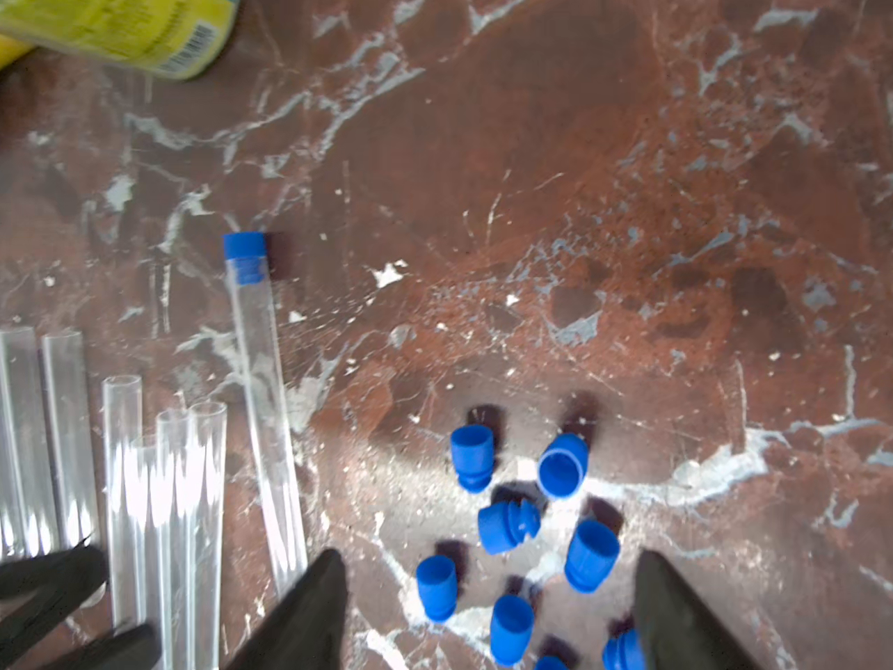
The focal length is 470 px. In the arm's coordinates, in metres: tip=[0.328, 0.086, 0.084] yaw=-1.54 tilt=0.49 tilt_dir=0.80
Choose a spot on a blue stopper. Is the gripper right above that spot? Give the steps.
Blue stopper: pixel (244, 254)
Going straight down, the gripper lands at: (557, 445)
Error right in the picture ≈ -0.133 m
Error up in the picture ≈ 0.056 m
Picture right, in the arm's axes = (cos(yaw), sin(yaw)) = (cos(-1.54), sin(-1.54)) = (0.031, -1.000)
Picture up, in the arm's axes = (-sin(yaw), cos(yaw)) = (1.000, 0.031)
Move = error right × picture right + error up × picture up = -0.133 × (0.031, -1.000) + 0.056 × (1.000, 0.031) = (0.052, 0.135) m
Goal = tip + move = (0.328, 0.086) + (0.052, 0.135) = (0.380, 0.221) m
Distance to move = √(0.052² + 0.135²) = 0.145 m
Lined up (within 0.02 m)? 0.145 ≥ 0.02, so no
